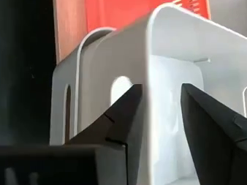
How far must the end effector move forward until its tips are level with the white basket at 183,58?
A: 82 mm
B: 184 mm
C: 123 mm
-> C
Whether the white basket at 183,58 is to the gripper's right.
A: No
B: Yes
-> B
